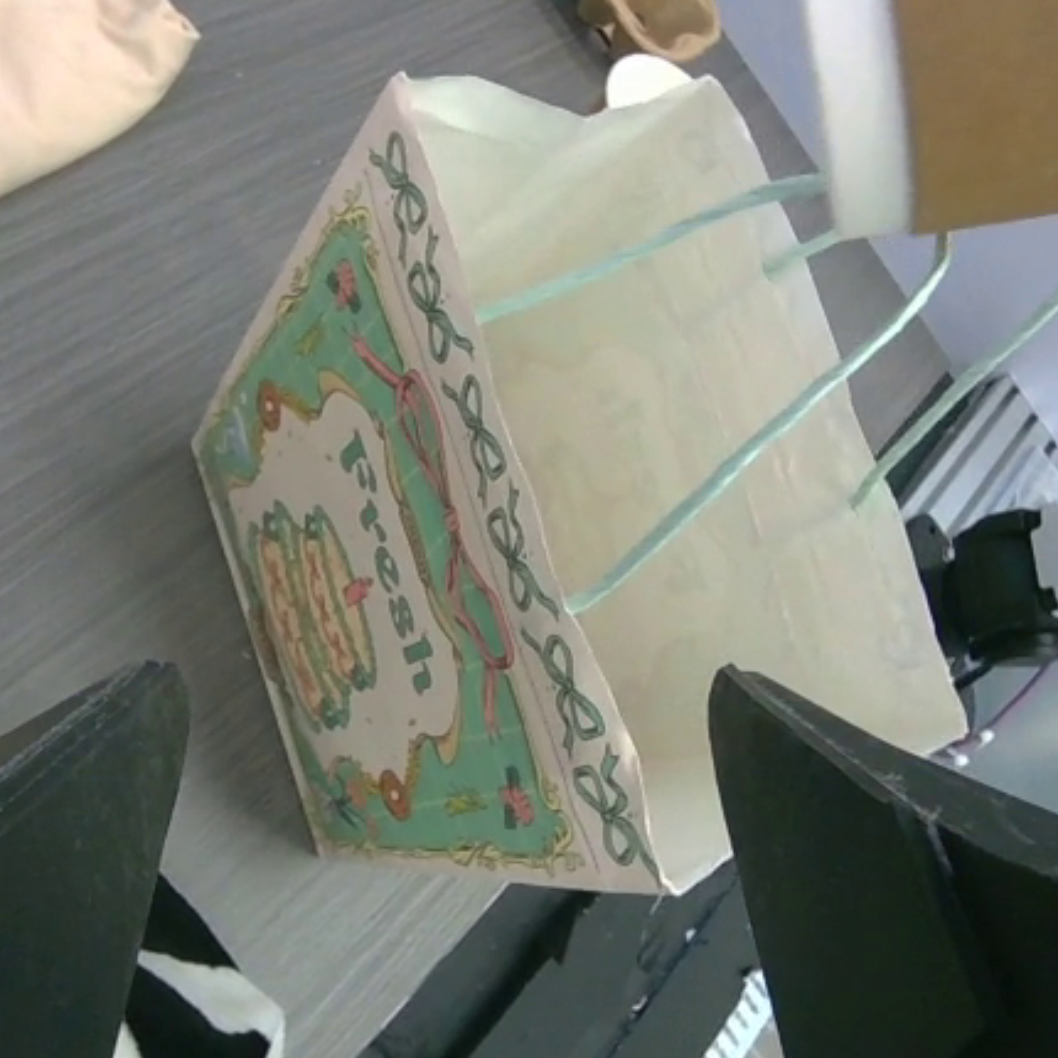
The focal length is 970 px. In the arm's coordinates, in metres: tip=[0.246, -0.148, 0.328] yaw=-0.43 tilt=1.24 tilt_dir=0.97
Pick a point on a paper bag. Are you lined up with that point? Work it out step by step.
Paper bag: pixel (424, 471)
Where the gripper would land if it went straight down: (127, 815)
Offset right in the picture ≈ 0.040 m
Offset up in the picture ≈ 0.082 m
Picture right, in the arm's axes = (cos(yaw), sin(yaw)) = (cos(-0.43), sin(-0.43)) = (0.909, -0.417)
Picture up, in the arm's axes = (-sin(yaw), cos(yaw)) = (0.417, 0.909)
Move = offset right * picture right + offset up * picture up = 0.040 * (0.909, -0.417) + 0.082 * (0.417, 0.909) = (0.071, 0.058) m
New position = tip + move = (0.246, -0.148) + (0.071, 0.058) = (0.317, -0.090) m
Length of the move = sqrt(0.071^2 + 0.058^2) = 0.092 m
Lined up (within 0.02 m)? 0.092 >= 0.02, so no
